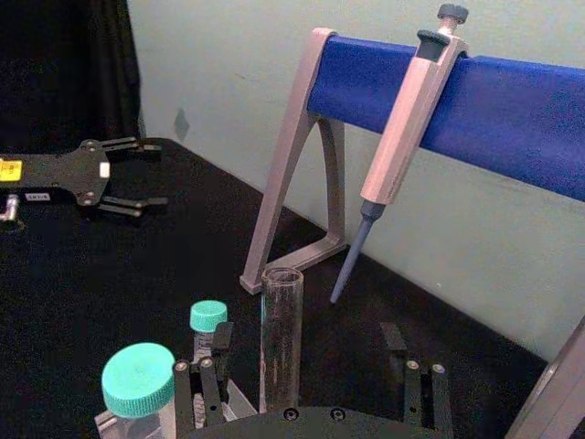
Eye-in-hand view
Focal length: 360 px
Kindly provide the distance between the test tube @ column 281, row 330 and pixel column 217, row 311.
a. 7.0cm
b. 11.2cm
a
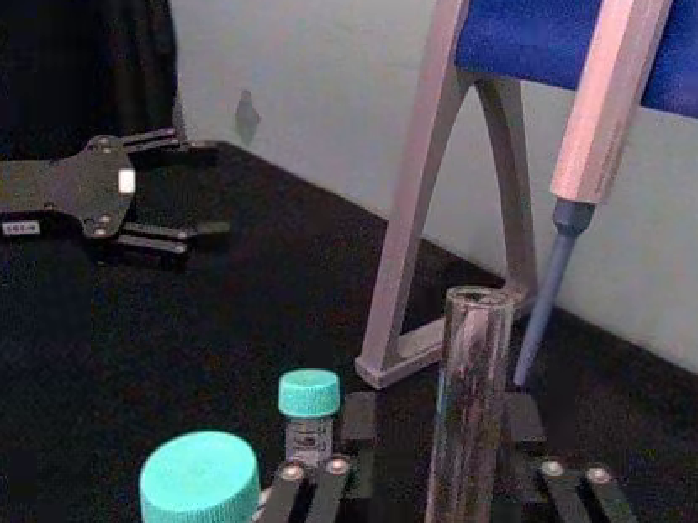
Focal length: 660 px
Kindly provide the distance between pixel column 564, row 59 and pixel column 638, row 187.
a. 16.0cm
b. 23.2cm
a
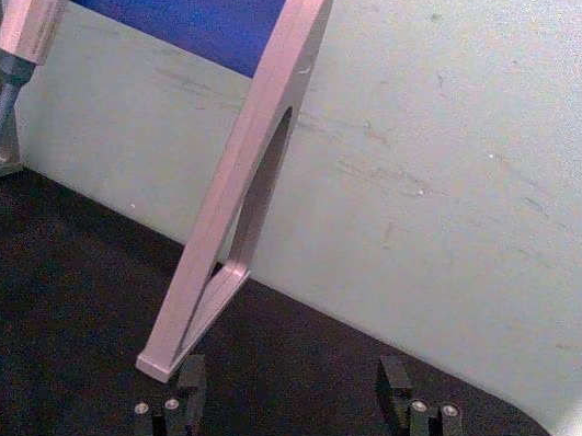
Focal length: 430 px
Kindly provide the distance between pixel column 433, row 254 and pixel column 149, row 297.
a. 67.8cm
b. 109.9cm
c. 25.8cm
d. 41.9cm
c
